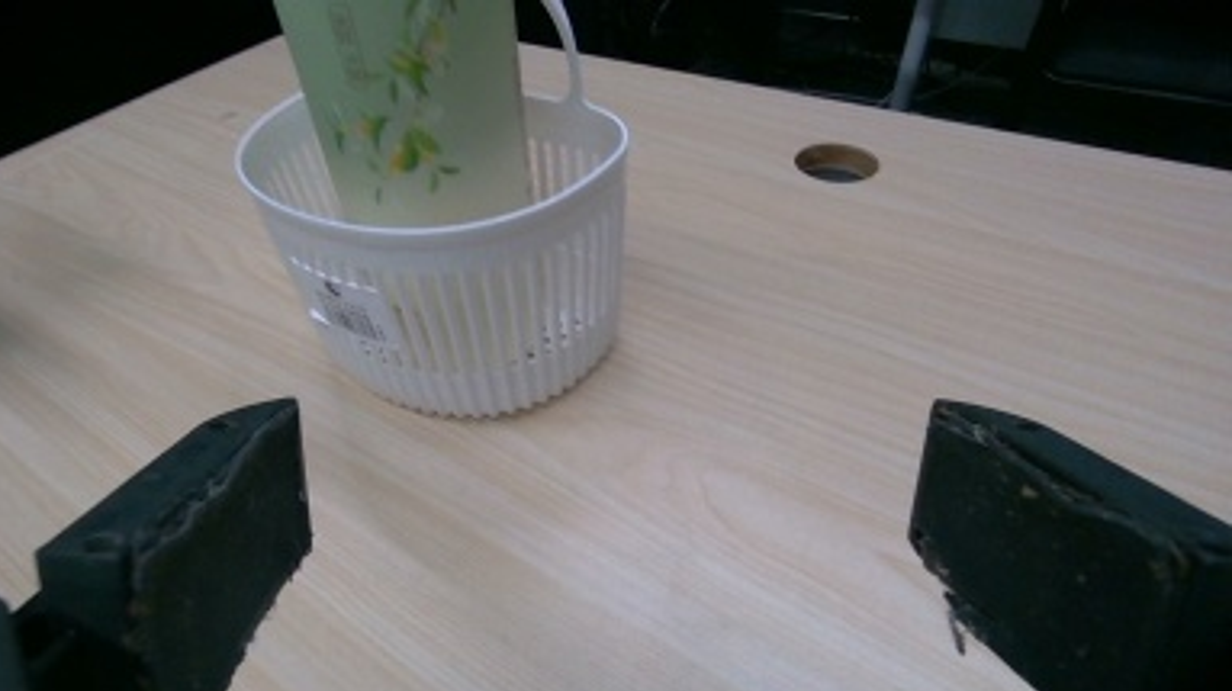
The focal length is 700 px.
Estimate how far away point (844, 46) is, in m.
2.038
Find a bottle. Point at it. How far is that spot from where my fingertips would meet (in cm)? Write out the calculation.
Where the fingertips would meet: at (604, 425), depth ≈ 11.2 cm
Bottle: at (406, 98), depth ≈ 22.4 cm
Ahead = object depth − fingertip depth = 22.4 − 11.2 = 11.2 cm
Right of the fingertips ≈ -5.4 cm
Down from the fingertips ≈ -9.9 cm
Distance = √(ahead² + right² + down²) = √(11.2² + (-5.4)² + (-9.9)²) = 15.9 cm
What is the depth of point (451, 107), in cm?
23.0
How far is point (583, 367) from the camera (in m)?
0.310
